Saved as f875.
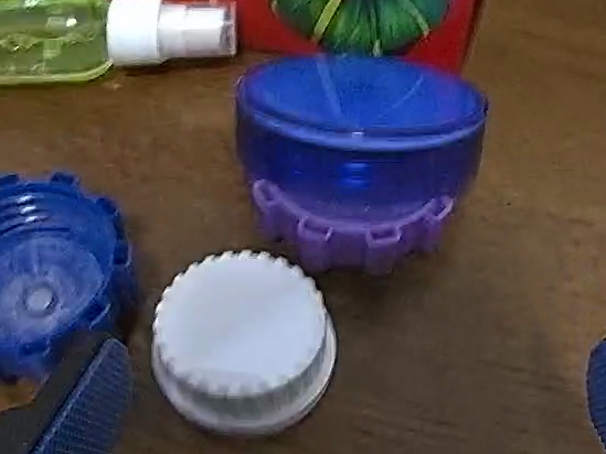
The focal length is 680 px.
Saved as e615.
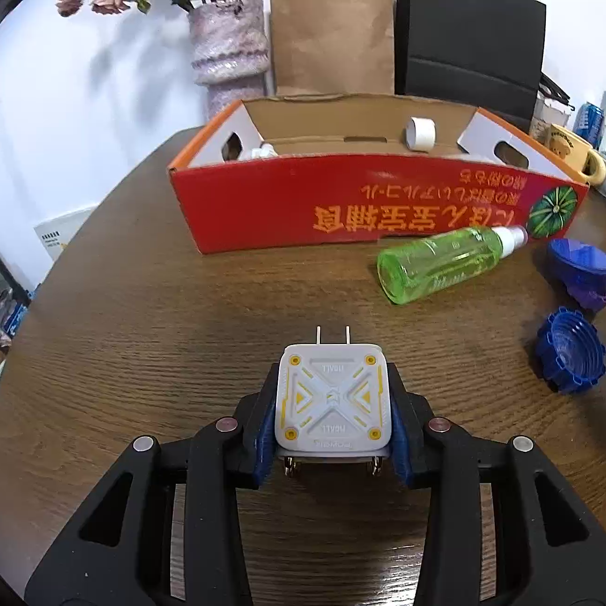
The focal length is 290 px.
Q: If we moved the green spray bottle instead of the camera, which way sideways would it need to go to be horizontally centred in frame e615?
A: left
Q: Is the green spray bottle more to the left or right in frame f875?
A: left
